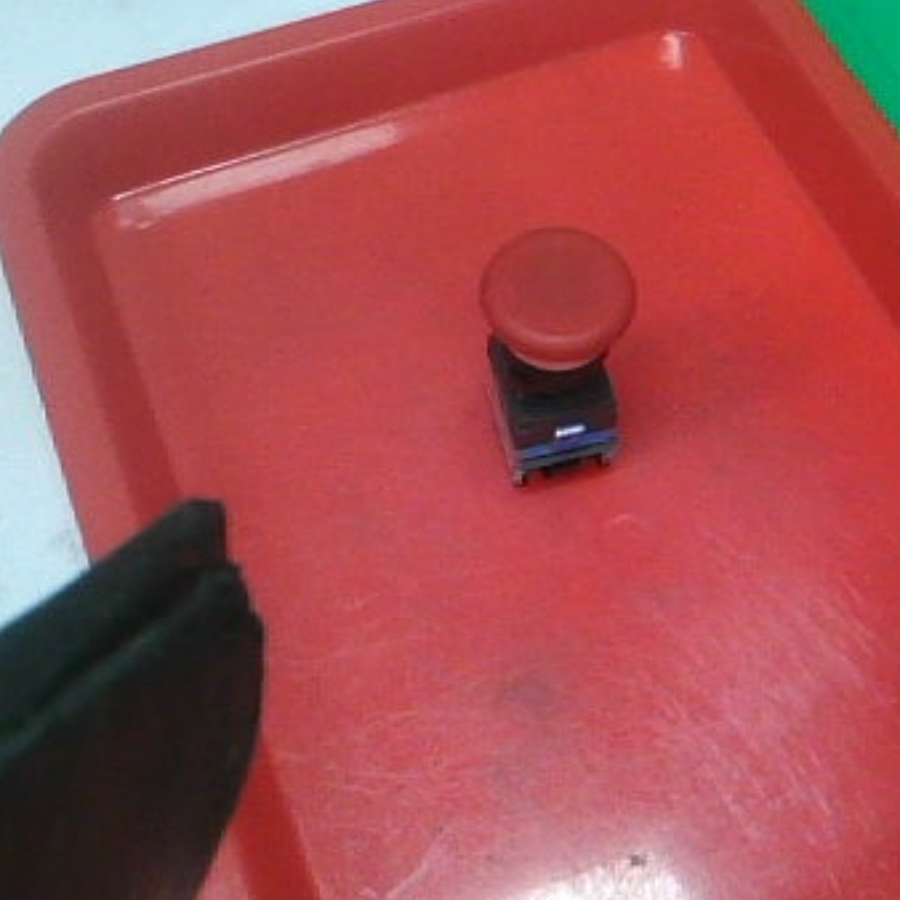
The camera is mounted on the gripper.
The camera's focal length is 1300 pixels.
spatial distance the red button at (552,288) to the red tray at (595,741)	0.116 m
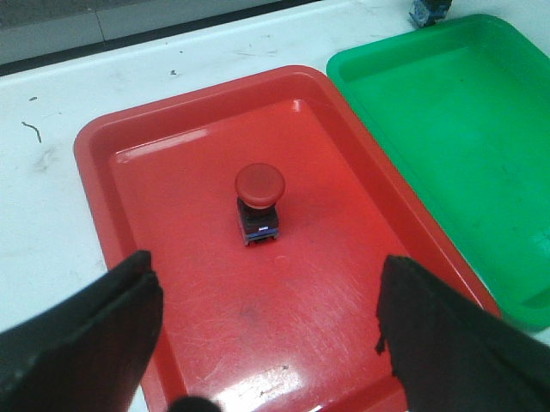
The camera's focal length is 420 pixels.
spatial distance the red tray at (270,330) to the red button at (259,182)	0.116 m
